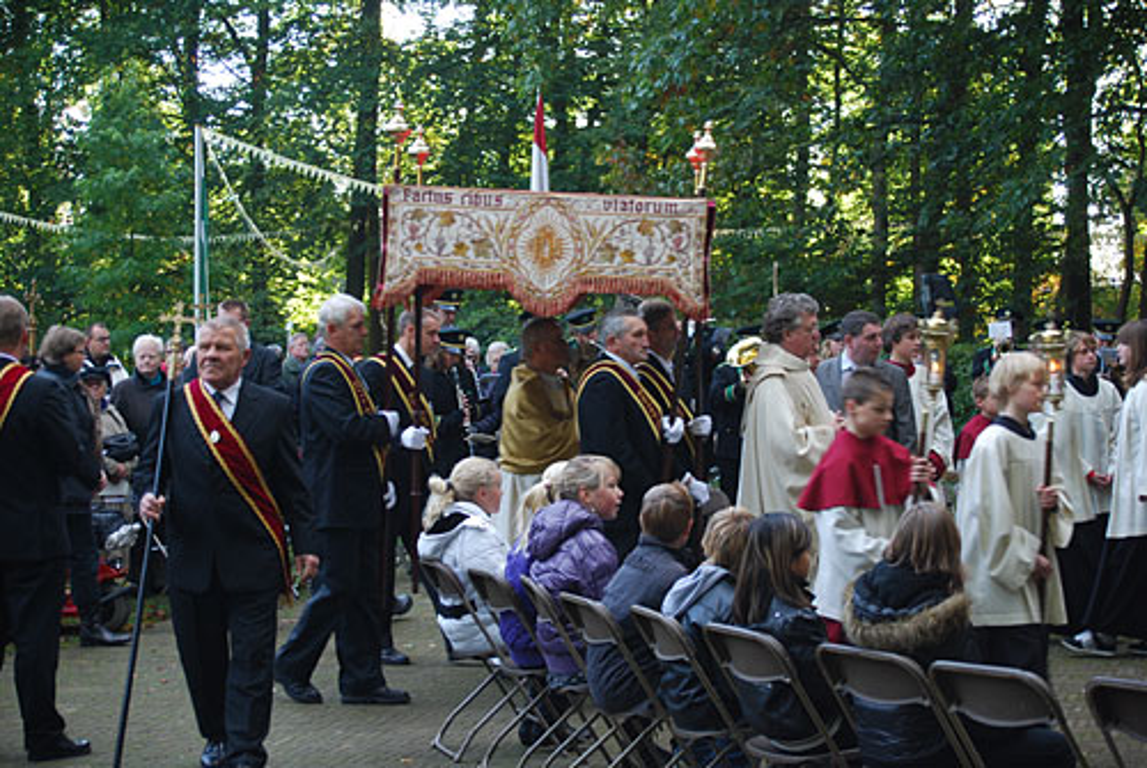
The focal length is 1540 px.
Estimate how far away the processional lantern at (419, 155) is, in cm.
915.6
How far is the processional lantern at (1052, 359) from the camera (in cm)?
680.5
